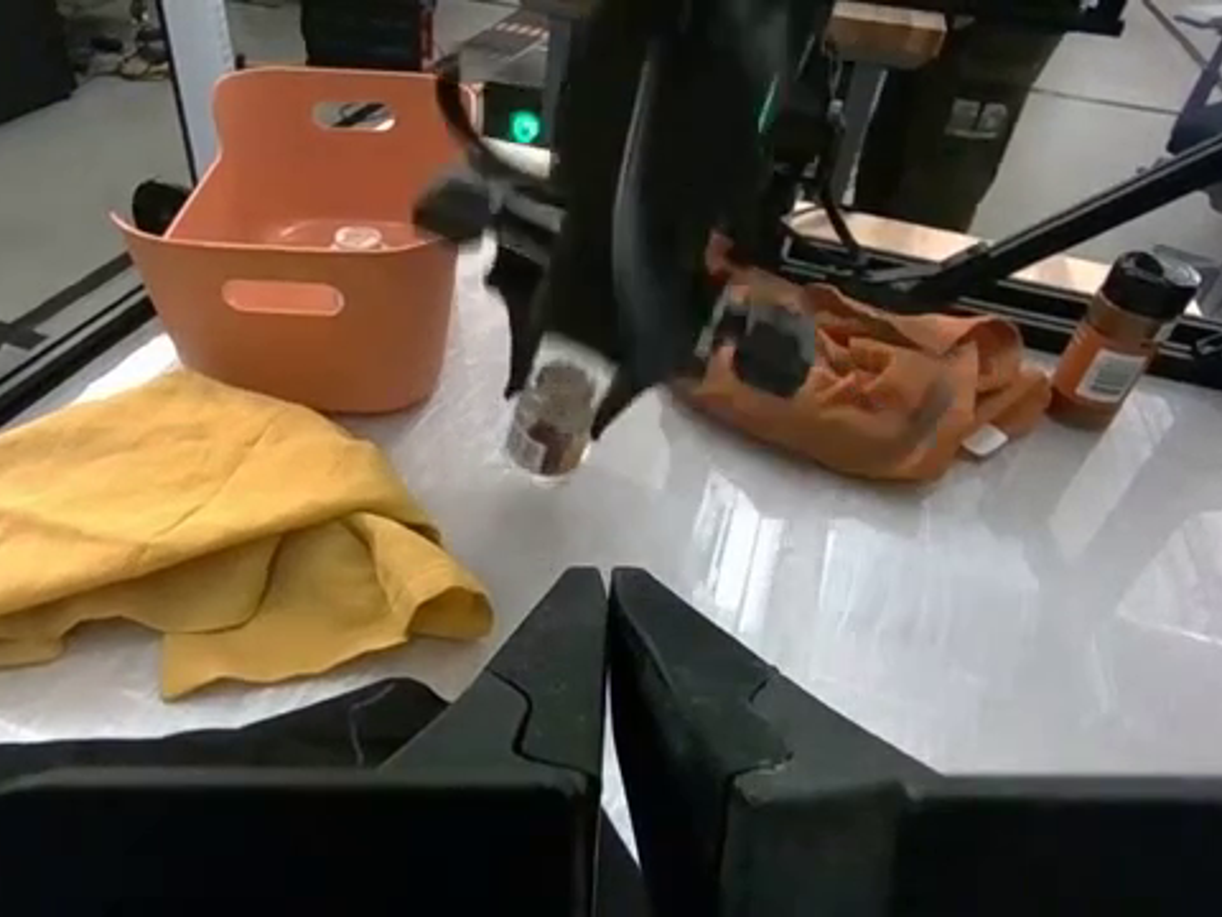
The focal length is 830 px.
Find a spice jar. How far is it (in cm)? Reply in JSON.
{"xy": [1149, 289], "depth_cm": 48.4}
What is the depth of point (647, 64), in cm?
23.0
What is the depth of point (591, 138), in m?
0.249
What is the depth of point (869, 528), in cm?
45.5
